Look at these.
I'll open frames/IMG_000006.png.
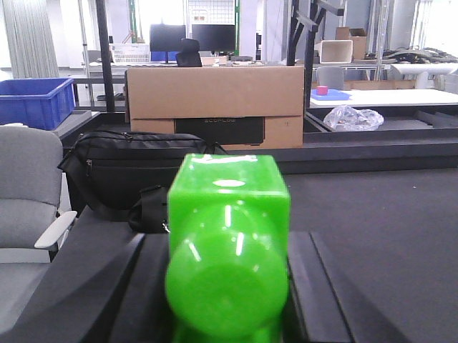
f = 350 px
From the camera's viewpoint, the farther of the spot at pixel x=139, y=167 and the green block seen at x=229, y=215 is the spot at pixel x=139, y=167.
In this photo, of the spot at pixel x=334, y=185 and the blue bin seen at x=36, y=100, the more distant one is the blue bin seen at x=36, y=100.
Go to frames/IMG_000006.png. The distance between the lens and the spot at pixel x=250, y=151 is 37.4 inches.
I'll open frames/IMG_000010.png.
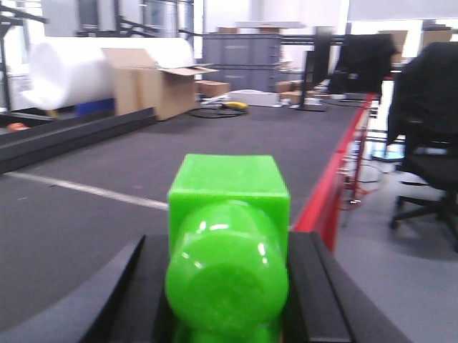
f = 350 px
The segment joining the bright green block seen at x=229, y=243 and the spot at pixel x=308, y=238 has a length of 1.7 inches.
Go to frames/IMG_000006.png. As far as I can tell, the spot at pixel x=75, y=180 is 28.2 inches from the camera.
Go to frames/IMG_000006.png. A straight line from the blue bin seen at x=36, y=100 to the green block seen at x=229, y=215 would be 57.8 inches long.
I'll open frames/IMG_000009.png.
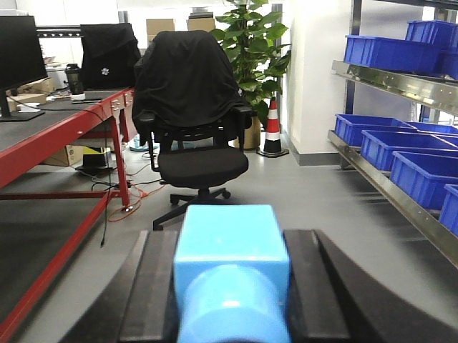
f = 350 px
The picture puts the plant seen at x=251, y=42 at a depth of 113.9 inches.
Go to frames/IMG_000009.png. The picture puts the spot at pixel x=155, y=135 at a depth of 83.5 inches.
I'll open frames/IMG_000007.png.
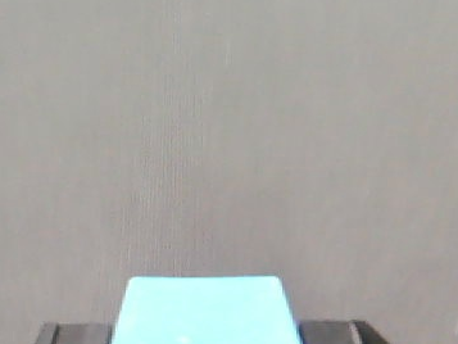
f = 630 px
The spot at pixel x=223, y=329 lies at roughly 4.1 inches from the camera.
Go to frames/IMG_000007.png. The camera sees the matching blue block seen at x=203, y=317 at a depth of 4.2 inches.
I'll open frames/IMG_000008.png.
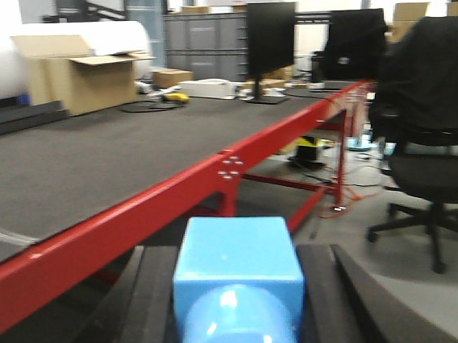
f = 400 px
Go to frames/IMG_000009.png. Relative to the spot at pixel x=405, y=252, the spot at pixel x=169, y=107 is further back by 13.0 inches.
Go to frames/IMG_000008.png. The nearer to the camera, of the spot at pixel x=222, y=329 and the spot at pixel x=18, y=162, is the spot at pixel x=222, y=329.
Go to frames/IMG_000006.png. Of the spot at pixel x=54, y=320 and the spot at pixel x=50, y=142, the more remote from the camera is the spot at pixel x=50, y=142.
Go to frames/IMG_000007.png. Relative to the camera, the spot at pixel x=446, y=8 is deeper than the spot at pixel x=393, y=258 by 5.8 inches.
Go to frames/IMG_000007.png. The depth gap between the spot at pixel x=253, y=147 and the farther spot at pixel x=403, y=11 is 3.6 inches.
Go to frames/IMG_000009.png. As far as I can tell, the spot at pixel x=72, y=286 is 65.5 inches from the camera.
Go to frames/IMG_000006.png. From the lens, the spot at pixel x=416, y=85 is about 121.8 inches away.
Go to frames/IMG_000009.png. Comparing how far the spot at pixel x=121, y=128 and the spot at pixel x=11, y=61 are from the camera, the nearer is the spot at pixel x=11, y=61.
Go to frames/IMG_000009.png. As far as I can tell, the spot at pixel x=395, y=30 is 97.0 inches from the camera.
